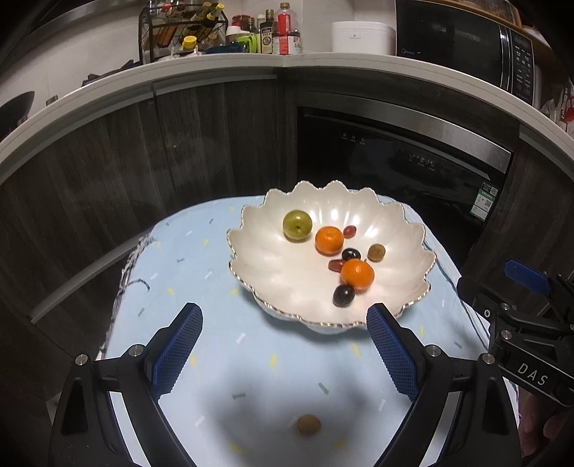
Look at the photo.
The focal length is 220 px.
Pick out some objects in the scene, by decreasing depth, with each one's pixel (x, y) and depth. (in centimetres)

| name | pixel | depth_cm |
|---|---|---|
| black built-in oven | [452, 177] | 36.8 |
| orange tangerine | [329, 240] | 32.4 |
| small brown fruit | [376, 252] | 31.5 |
| white scalloped bowl | [290, 280] | 30.6 |
| orange tangerine | [357, 273] | 26.6 |
| small brown fruit | [307, 424] | 15.5 |

